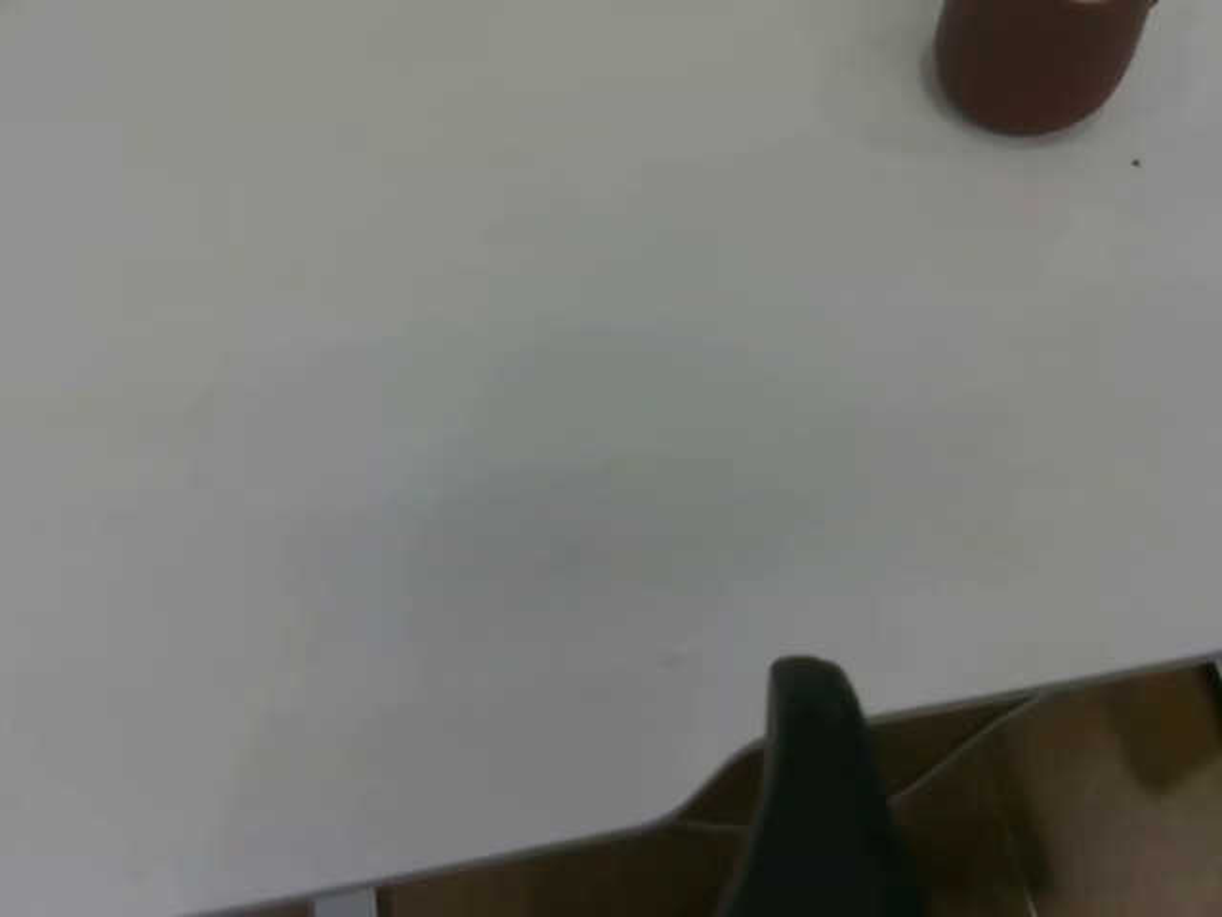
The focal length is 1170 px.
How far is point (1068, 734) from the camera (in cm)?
138.5
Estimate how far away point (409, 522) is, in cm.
49.5
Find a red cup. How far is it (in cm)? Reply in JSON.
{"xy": [1030, 69], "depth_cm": 54.2}
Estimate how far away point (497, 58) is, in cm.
61.2
